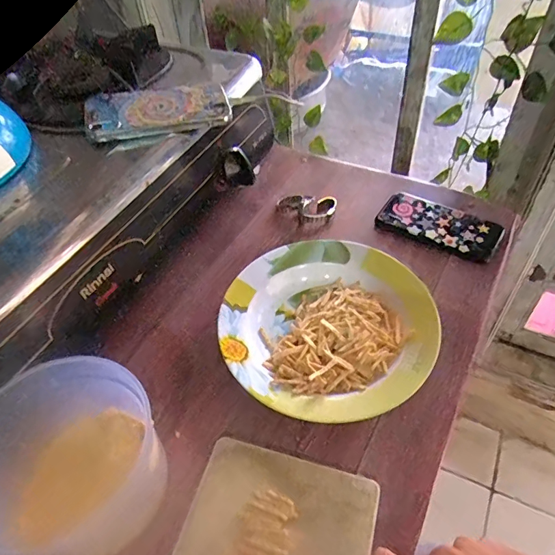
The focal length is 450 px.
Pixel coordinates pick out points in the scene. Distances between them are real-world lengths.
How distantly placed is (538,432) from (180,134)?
1114mm

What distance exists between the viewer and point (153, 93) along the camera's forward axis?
0.503 m

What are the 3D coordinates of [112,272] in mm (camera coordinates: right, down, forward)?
(-159, -5, 434)

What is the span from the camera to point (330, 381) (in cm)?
43.0

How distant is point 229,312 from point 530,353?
0.832 metres

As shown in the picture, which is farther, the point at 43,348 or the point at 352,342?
the point at 352,342

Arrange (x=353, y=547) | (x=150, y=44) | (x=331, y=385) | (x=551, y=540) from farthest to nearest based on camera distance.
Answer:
(x=551, y=540), (x=150, y=44), (x=331, y=385), (x=353, y=547)

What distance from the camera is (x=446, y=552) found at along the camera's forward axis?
30.2 centimetres

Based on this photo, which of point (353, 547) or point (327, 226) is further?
point (327, 226)

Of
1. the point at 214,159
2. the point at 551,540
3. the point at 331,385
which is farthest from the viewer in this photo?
the point at 551,540

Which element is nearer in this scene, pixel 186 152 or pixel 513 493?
pixel 186 152

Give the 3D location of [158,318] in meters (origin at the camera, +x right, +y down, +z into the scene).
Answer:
(-0.122, 0.042, 0.464)

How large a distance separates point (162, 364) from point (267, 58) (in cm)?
55.6

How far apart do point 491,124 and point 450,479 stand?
34.11 inches

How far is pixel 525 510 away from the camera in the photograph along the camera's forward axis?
1081 mm

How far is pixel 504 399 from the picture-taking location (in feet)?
3.559

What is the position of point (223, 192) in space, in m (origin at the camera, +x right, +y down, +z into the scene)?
(-0.067, -0.106, 0.559)

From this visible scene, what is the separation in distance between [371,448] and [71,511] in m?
0.257

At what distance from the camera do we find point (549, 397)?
1.012 meters

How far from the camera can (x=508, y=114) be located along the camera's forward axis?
0.659 meters

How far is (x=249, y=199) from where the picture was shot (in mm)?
590

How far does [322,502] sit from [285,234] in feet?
1.119

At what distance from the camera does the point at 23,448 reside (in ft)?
1.170
